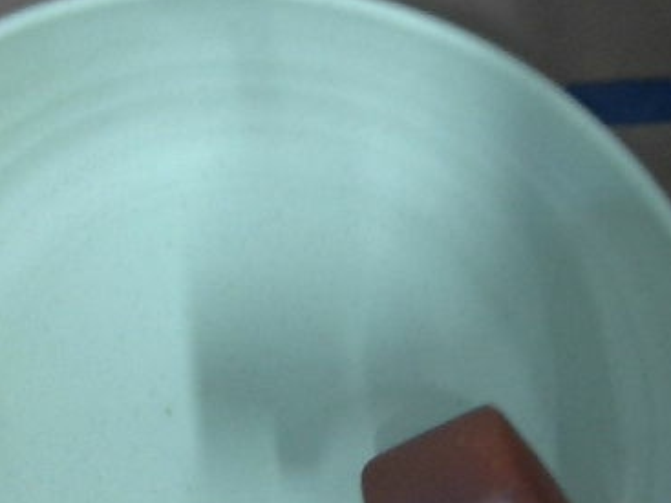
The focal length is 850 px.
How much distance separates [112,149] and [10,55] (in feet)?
0.090

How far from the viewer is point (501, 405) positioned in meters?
0.186

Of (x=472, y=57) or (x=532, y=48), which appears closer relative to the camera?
(x=472, y=57)

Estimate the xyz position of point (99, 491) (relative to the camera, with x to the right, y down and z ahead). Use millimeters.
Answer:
(-52, 53, 195)

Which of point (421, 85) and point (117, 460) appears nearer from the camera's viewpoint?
point (421, 85)

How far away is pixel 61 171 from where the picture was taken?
180 millimetres

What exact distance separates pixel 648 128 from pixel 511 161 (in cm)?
3.7

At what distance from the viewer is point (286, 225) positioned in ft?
0.599

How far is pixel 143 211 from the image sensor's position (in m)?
0.184

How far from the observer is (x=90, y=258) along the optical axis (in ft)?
0.610

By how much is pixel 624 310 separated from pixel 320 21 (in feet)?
0.276

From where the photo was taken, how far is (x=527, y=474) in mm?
168

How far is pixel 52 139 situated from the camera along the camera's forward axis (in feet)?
0.577

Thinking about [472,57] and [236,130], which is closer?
[472,57]

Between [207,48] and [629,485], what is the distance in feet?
0.416

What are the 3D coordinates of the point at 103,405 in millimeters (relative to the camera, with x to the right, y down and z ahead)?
(-50, 33, 191)

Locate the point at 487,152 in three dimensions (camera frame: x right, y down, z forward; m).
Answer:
(0.030, -0.020, 0.168)

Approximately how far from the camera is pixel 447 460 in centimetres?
17.2

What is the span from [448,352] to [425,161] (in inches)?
1.68

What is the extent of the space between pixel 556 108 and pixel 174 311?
0.091 m

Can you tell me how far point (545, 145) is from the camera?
0.161 meters
